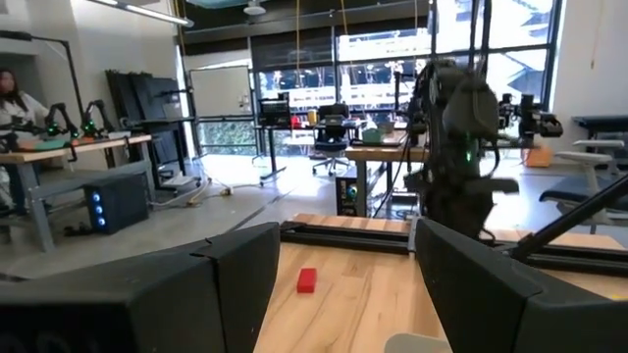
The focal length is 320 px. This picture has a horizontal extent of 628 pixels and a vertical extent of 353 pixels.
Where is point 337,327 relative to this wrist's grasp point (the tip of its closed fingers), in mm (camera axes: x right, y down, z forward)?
(20, 203, 368)

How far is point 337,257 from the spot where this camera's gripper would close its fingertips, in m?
0.59

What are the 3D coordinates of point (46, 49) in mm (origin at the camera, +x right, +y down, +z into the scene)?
(-3363, -1617, 3907)

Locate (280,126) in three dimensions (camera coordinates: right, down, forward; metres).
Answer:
(-0.516, -0.745, 4.425)

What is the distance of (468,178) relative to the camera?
1.417ft

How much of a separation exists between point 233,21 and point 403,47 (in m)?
2.66

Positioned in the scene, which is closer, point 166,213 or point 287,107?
point 166,213

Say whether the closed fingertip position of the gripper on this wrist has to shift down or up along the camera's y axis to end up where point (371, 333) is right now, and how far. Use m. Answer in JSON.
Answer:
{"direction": "down", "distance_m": 0.204}

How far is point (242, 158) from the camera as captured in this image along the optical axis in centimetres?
529.9

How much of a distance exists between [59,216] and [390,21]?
14.867 feet

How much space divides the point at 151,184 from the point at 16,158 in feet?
4.54

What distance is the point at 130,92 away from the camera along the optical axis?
159.86 inches

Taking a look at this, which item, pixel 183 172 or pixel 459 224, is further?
pixel 183 172

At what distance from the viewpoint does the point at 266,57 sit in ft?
16.05

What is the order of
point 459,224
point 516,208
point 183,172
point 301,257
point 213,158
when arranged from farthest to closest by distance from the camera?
point 213,158
point 183,172
point 516,208
point 301,257
point 459,224

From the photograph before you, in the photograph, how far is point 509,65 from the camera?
4032 mm

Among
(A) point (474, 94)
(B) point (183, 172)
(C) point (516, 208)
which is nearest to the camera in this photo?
(A) point (474, 94)

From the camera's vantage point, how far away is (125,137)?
334.0cm

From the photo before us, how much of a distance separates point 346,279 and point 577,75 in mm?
4447

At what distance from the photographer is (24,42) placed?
12.683 feet

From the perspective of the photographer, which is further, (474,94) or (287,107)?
(287,107)

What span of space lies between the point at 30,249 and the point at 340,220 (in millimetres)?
3247

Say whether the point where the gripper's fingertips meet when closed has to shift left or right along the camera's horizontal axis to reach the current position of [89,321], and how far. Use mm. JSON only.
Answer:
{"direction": "left", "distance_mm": 36}

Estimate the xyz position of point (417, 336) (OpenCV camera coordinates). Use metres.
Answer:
(0.108, 0.169, 0.339)

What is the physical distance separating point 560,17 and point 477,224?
4574 mm

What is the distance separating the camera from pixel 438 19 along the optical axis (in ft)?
13.17

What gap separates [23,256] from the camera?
264.5 centimetres
